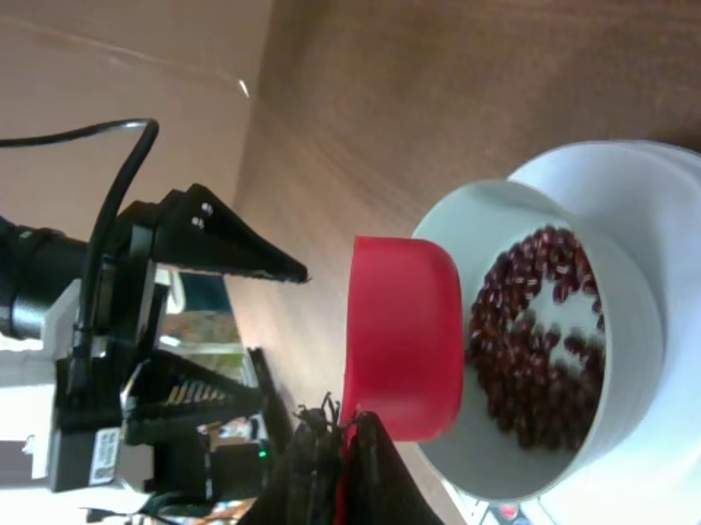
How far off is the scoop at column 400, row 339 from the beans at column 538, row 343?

11.3 centimeters

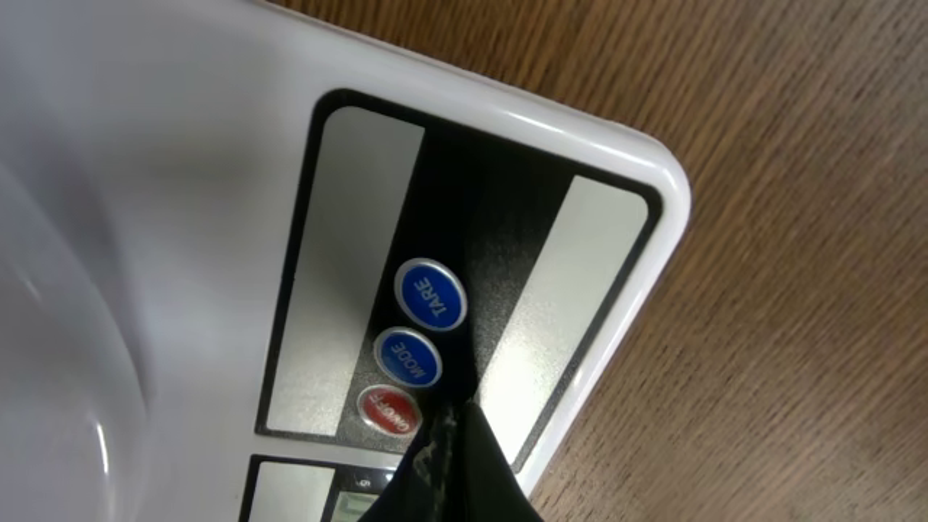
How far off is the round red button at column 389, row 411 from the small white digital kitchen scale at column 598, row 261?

4.9 centimeters

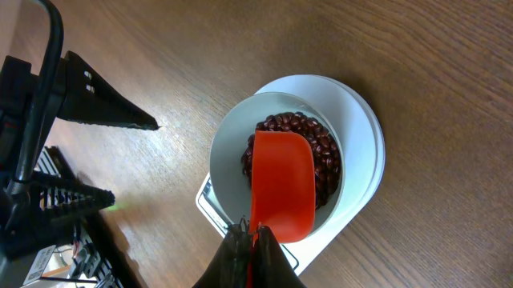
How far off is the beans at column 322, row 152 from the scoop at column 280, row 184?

11.3 centimeters

